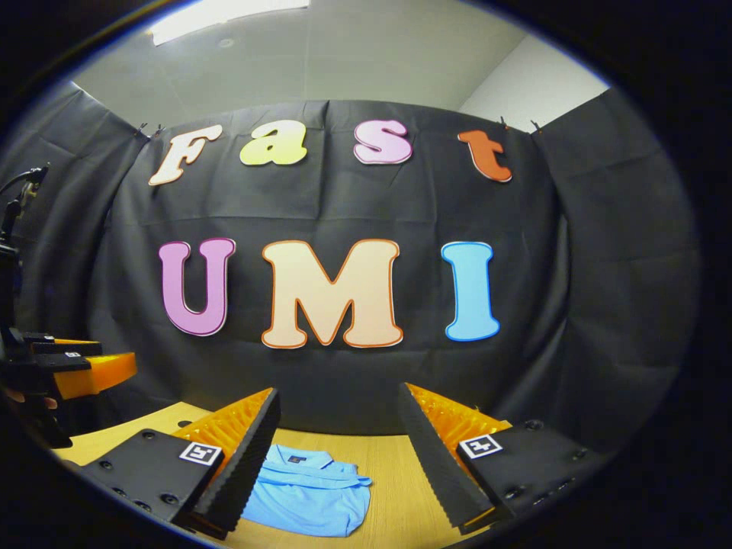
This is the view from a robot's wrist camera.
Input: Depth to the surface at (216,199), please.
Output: 24.3 in, roughly.
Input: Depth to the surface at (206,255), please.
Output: 22.3 in, roughly.
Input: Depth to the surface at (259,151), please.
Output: 27.1 in, roughly.
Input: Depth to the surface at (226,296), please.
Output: 22.1 in, roughly.
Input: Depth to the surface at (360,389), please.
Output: 22.4 in, roughly.
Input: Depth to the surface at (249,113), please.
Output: 29.2 in, roughly.
